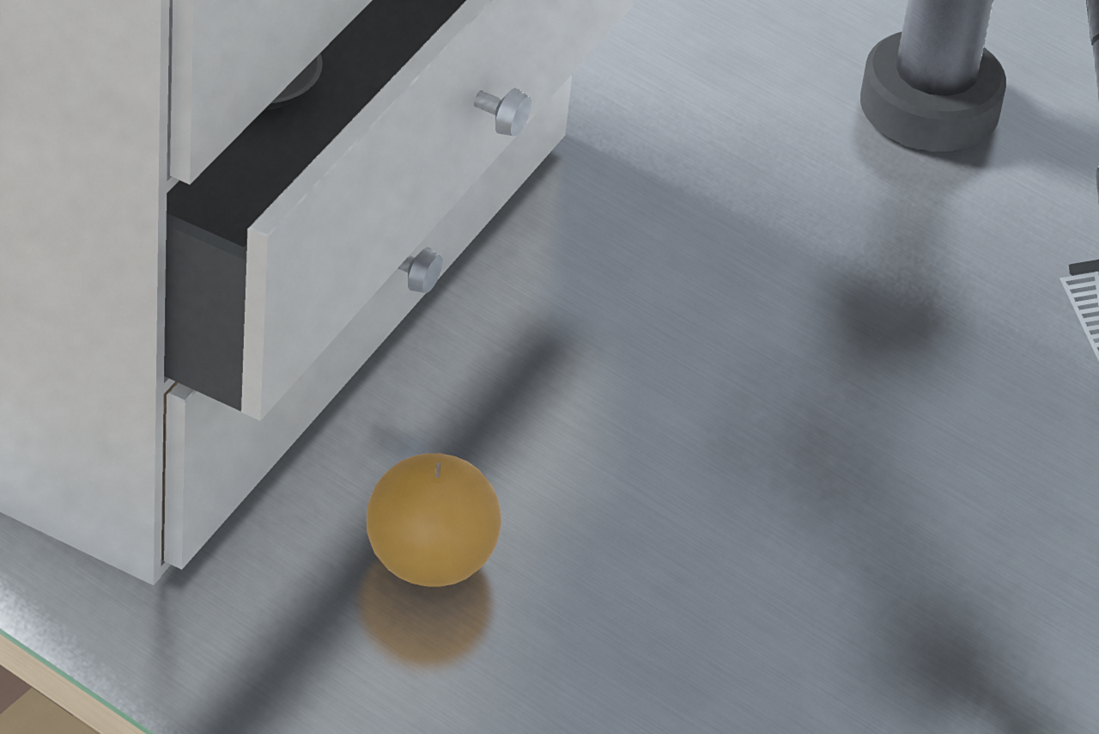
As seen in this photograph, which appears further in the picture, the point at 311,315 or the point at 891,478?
the point at 891,478

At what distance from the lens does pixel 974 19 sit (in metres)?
2.40

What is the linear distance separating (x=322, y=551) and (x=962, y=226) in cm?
50.9

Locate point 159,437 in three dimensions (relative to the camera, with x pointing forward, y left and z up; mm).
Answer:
(2049, 214, -39)

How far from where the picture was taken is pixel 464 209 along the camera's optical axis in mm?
2307

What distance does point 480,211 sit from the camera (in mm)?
2335

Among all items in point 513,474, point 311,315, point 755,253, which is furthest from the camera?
point 755,253

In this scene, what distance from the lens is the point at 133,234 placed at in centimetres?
195.0

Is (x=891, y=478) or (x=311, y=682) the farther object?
(x=891, y=478)

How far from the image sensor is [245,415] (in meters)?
2.12

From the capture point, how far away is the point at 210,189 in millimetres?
2138

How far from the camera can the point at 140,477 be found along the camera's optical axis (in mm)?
2072

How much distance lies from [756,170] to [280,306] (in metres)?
0.55

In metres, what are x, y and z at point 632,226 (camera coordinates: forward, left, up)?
(2.380, -0.053, 0.089)

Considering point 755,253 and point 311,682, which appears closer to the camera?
point 311,682

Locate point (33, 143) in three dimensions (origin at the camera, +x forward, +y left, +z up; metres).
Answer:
(1.946, 0.269, 0.116)

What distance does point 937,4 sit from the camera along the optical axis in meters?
2.40

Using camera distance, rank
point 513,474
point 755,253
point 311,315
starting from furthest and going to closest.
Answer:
point 755,253 → point 513,474 → point 311,315

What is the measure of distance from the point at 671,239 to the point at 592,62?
17.8cm

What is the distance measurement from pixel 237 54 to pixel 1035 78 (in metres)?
0.78

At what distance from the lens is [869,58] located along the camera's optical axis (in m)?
2.47

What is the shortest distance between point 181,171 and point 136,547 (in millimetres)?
282
